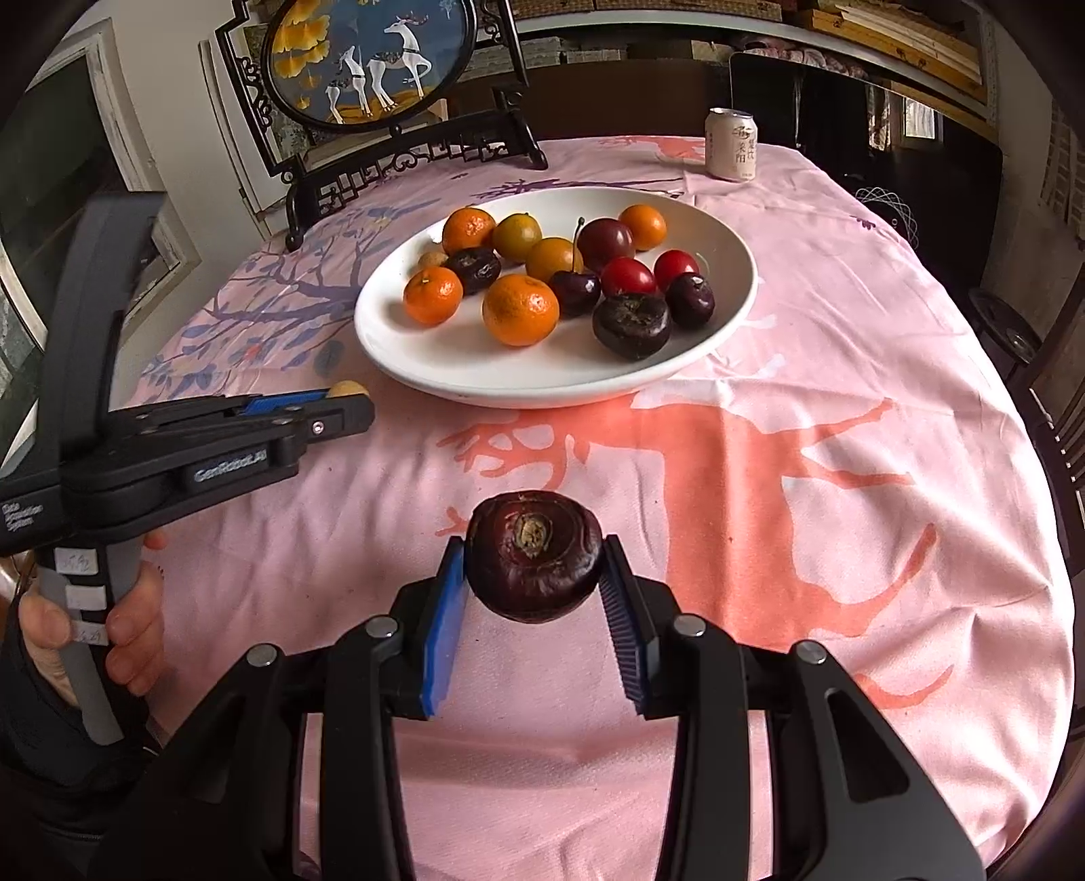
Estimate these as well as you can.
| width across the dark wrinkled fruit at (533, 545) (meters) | 0.036 |
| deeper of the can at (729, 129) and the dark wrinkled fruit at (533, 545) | can |
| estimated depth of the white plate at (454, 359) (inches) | 9.2 |
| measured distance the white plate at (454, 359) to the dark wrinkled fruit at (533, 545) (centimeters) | 15.1 |
